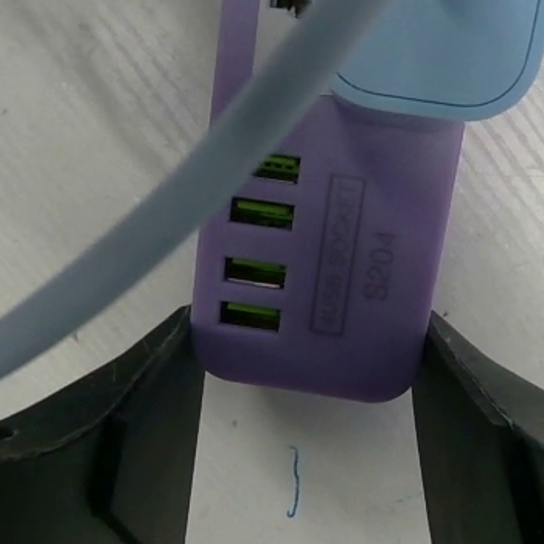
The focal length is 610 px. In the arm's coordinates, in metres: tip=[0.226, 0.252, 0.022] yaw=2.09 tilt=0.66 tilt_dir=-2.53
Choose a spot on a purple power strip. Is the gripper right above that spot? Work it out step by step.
Purple power strip: pixel (361, 246)
Where the gripper would land: (308, 322)
Offset right in the picture ≈ 0.013 m
Offset up in the picture ≈ 0.024 m
Picture right, in the arm's axes = (cos(yaw), sin(yaw)) = (cos(2.09), sin(2.09)) = (-0.496, 0.868)
Picture up, in the arm's axes = (-sin(yaw), cos(yaw)) = (-0.868, -0.496)
Move = offset right · picture right + offset up · picture up = 0.013 · (-0.496, 0.868) + 0.024 · (-0.868, -0.496) = (-0.027, -0.001) m
Target = tip + move = (0.226, 0.252) + (-0.027, -0.001) = (0.199, 0.251) m
Distance to move = √((-0.027)² + (-0.001)²) = 0.027 m
Lined up (within 0.02 m)? 0.027 ≥ 0.02, so no
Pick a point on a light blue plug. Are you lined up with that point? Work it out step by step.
Light blue plug: pixel (454, 52)
Where the gripper would land: (308, 322)
Offset right in the picture ≈ 0.025 m
Offset up in the picture ≈ 0.058 m
Picture right, in the arm's axes = (cos(yaw), sin(yaw)) = (cos(2.09), sin(2.09)) = (-0.496, 0.868)
Picture up, in the arm's axes = (-sin(yaw), cos(yaw)) = (-0.868, -0.496)
Move = offset right · picture right + offset up · picture up = 0.025 · (-0.496, 0.868) + 0.058 · (-0.868, -0.496) = (-0.063, -0.007) m
Target = tip + move = (0.226, 0.252) + (-0.063, -0.007) = (0.163, 0.245) m
Distance to move = √((-0.063)² + (-0.007)²) = 0.063 m
Lined up (within 0.02 m)? 0.063 ≥ 0.02, so no
